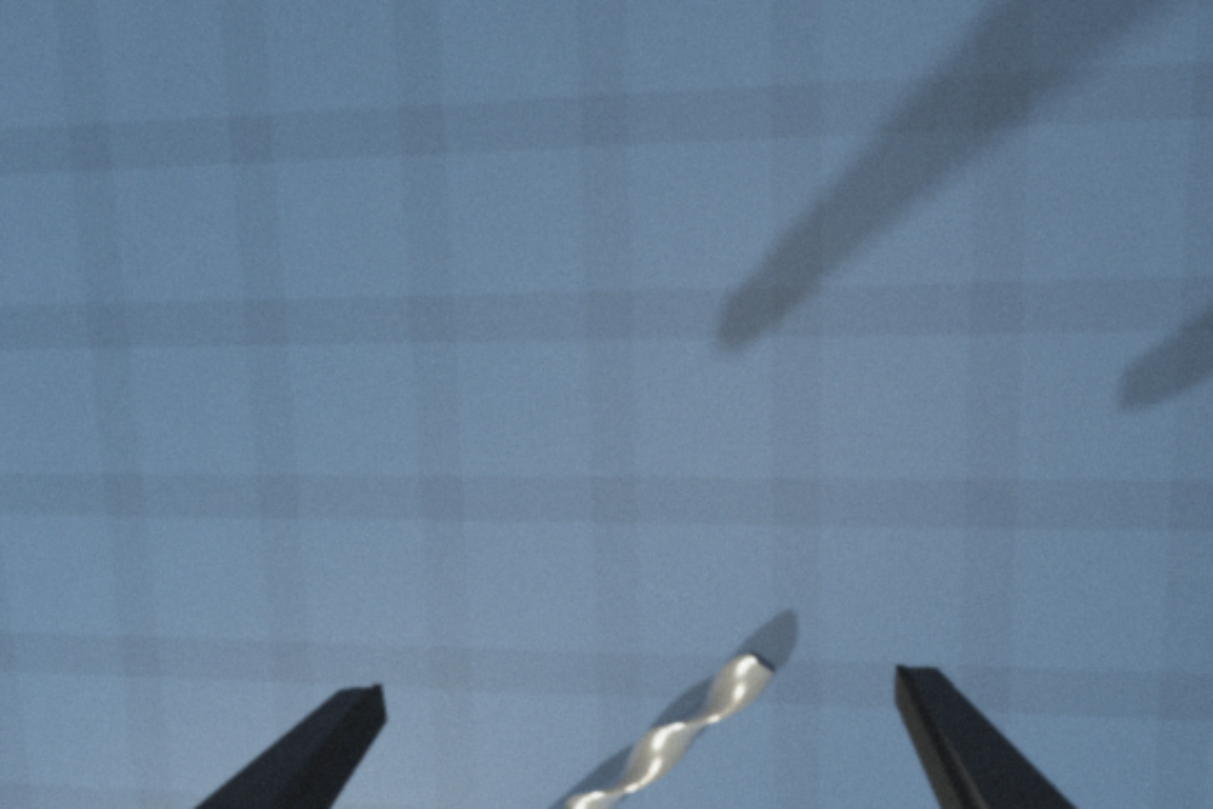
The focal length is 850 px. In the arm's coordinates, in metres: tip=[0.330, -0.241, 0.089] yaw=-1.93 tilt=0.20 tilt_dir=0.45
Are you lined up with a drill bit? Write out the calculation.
Drill bit: at (592, 807)
Spot straight below the gripper: (689, 603)
Offset right in the image ~ -0.019 m
Offset up in the image ~ -0.038 m
Image right, in the arm's axes = (cos(yaw), sin(yaw)) = (cos(-1.93), sin(-1.93)) = (-0.352, -0.936)
Image up, in the arm's axes = (-sin(yaw), cos(yaw)) = (0.936, -0.352)
Move = offset right * image right + offset up * image up = -0.019 * (-0.352, -0.936) + (-0.038) * (0.936, -0.352) = (-0.029, 0.031) m
Goal = tip + move = (0.330, -0.241) + (-0.029, 0.031) = (0.301, -0.210) m
Distance to move = sqrt((-0.029)**2 + 0.031**2) = 0.042 m
Lined up (within 0.02 m)? 0.042 >= 0.02, so no
